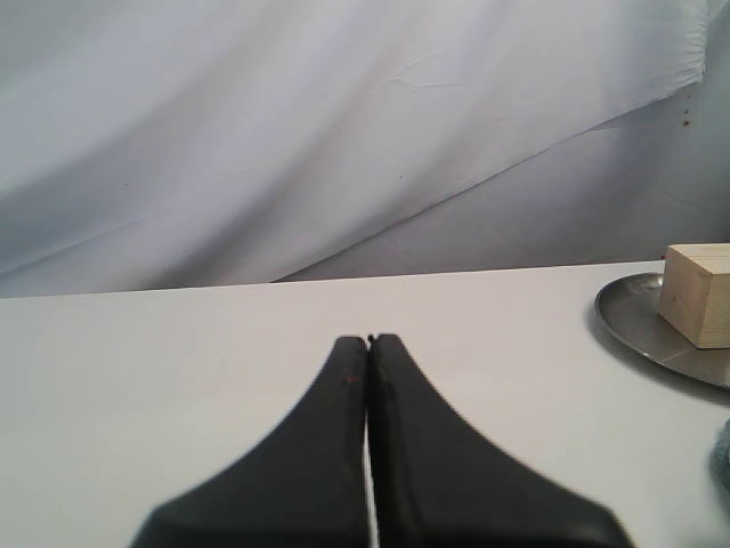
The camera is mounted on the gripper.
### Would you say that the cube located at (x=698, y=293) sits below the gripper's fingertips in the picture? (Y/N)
N.

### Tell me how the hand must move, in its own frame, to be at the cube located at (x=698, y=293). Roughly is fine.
It's 25 cm right, 11 cm down and 29 cm forward.

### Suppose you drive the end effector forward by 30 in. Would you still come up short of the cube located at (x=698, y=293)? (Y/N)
N.

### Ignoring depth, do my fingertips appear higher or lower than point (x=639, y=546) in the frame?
The fingertips are higher in the frame.

